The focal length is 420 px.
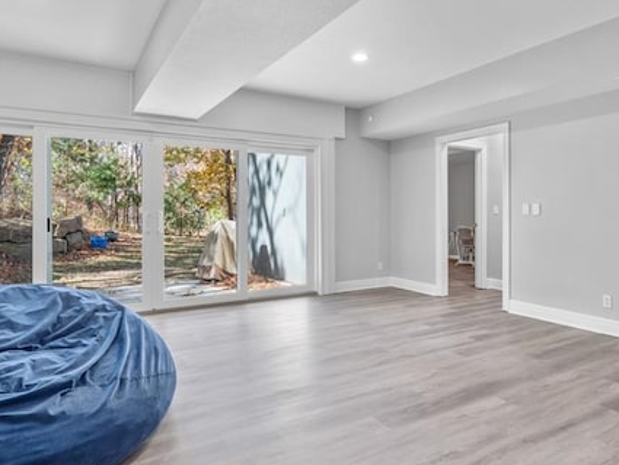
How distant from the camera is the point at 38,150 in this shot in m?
4.28

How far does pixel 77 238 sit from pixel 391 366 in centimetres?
356

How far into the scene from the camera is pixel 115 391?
1.99 meters

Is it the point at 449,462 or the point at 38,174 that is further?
the point at 38,174

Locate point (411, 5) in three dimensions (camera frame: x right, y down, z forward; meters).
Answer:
(0.74, -1.66, 3.00)

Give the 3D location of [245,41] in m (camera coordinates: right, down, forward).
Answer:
(-0.44, -1.30, 2.80)

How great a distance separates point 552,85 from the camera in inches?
149

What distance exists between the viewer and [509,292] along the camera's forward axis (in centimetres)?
494

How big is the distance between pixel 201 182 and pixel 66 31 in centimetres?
218

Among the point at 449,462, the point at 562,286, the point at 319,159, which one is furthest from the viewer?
the point at 319,159

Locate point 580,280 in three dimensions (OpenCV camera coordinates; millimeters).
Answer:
(2744, 480, 4264)

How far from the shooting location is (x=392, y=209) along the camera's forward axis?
22.0 feet

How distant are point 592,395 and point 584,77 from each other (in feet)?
8.51

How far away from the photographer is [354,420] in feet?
7.87

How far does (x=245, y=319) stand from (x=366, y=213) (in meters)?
2.75

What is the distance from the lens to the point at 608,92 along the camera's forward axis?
394 centimetres

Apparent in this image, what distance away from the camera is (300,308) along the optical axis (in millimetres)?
5176

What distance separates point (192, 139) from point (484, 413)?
13.9 ft

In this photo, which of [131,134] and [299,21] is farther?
[131,134]

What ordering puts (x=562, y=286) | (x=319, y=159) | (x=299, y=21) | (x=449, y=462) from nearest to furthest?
(x=449, y=462) < (x=299, y=21) < (x=562, y=286) < (x=319, y=159)

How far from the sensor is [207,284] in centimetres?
541

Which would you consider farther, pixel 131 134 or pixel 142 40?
pixel 131 134

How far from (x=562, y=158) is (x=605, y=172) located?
44 centimetres
